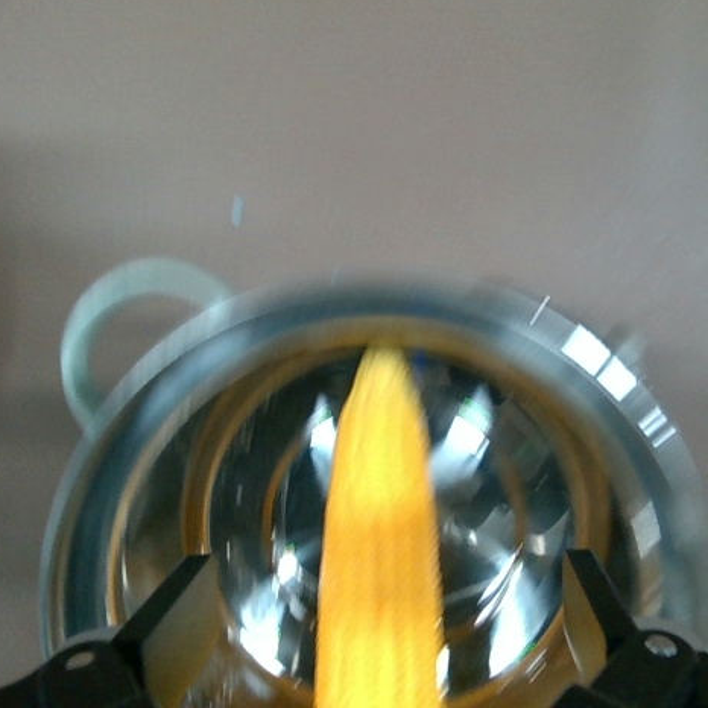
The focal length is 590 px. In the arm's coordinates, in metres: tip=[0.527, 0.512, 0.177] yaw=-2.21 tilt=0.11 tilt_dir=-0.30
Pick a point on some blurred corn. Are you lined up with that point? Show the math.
Blurred corn: pixel (383, 511)
Going straight down, the gripper lands at: (398, 540)
Offset right in the image ~ -0.004 m
Offset up in the image ~ 0.008 m
Image right, in the arm's axes = (cos(yaw), sin(yaw)) = (cos(-2.21), sin(-2.21)) = (-0.597, -0.803)
Image up, in the arm's axes = (-sin(yaw), cos(yaw)) = (0.803, -0.597)
Move = offset right * image right + offset up * image up = -0.004 * (-0.597, -0.803) + 0.008 * (0.803, -0.597) = (0.009, -0.002) m
Target = tip + move = (0.527, 0.512) + (0.009, -0.002) = (0.536, 0.510) m
Distance to move = sqrt(0.009**2 + (-0.002)**2) = 0.009 m
Lined up (within 0.02 m)? 0.009 < 0.02, so yes
